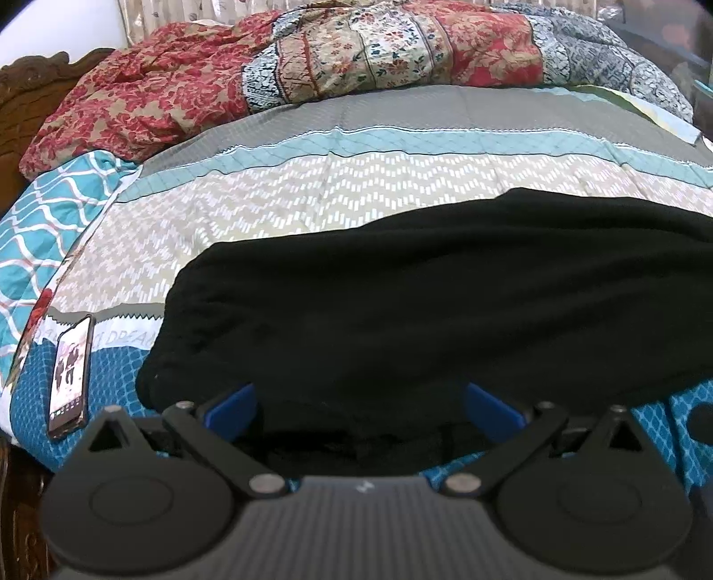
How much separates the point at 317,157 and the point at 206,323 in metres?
0.325

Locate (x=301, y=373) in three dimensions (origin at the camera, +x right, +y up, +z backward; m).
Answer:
(-0.039, -0.039, -0.198)

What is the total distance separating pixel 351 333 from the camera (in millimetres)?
225

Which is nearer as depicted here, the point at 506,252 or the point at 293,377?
the point at 293,377

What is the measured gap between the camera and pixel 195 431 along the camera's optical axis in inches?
3.00

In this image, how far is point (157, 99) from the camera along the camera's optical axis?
57.6 cm

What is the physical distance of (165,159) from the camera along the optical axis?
0.564 m

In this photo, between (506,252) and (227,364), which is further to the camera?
(506,252)

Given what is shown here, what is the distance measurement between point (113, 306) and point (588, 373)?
18.92 inches

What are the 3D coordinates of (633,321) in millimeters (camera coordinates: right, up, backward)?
(218, -10, -207)

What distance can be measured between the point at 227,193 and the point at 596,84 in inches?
34.15

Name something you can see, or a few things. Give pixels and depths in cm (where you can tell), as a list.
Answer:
- black pants (423, 304): 24.3 cm
- bed (356, 179): 39.7 cm
- phone (68, 373)

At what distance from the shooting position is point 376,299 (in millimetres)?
248

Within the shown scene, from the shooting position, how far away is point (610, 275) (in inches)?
9.14

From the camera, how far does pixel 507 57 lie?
51.1 centimetres

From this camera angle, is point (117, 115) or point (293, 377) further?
point (117, 115)

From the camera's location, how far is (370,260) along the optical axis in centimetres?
26.2

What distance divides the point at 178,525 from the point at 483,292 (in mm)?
241
